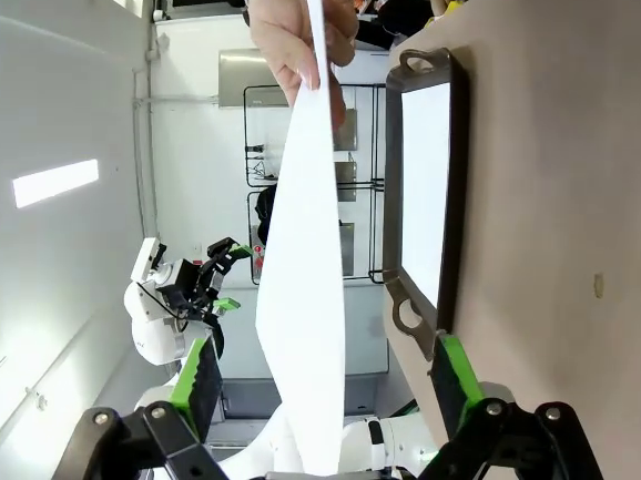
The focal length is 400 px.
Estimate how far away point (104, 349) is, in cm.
288.1
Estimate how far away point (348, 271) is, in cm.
472.9
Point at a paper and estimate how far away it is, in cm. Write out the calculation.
Position in the image: (425, 108)
Endpoints: (425, 89), (425, 295)
Size in the image = 295 − 89 = 206 px
Actual size ≈ 29.8 cm
Depth = focal length × actual size / size in the image = 400 × 29.8 / 206 = 57.9 cm
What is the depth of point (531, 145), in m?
0.296
